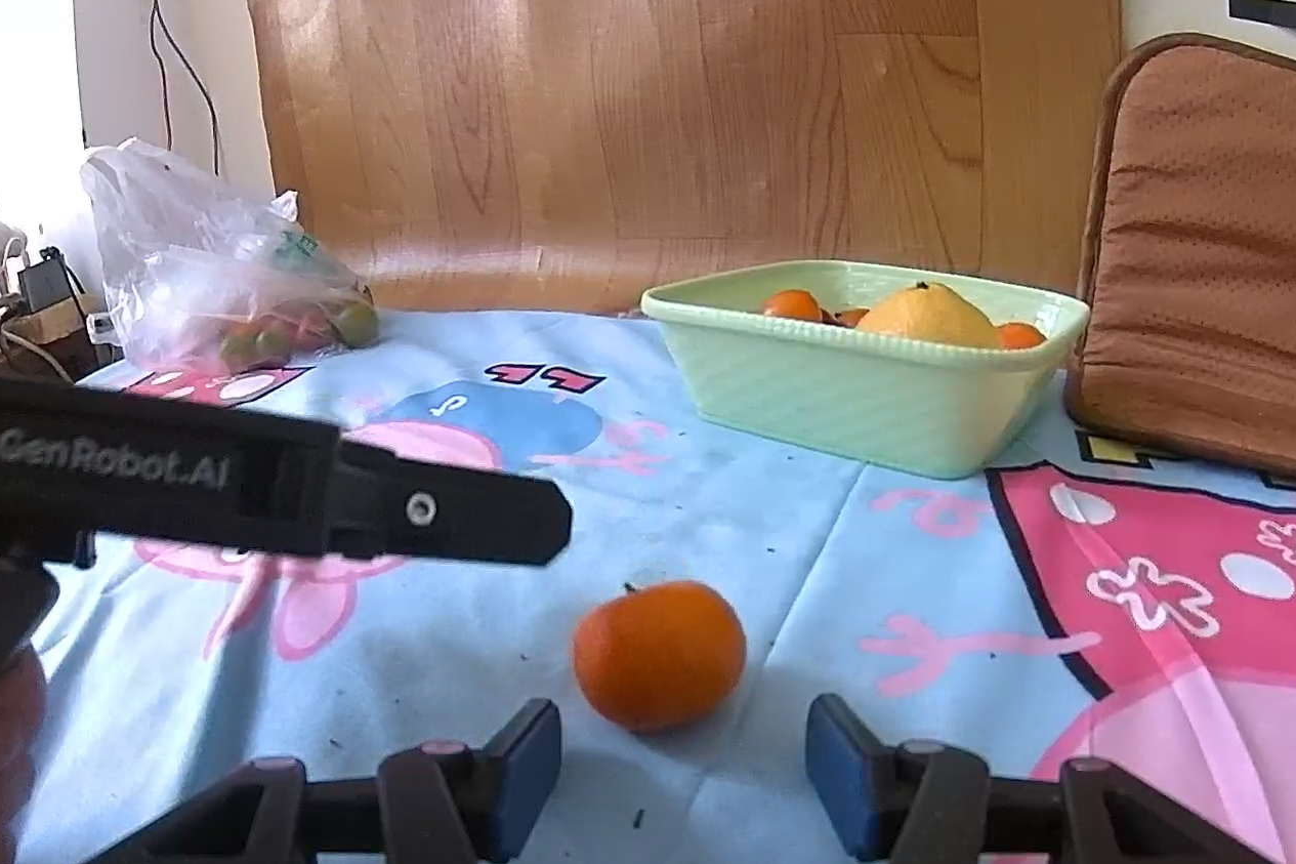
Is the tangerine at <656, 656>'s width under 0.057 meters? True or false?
true
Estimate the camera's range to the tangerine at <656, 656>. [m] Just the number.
0.148
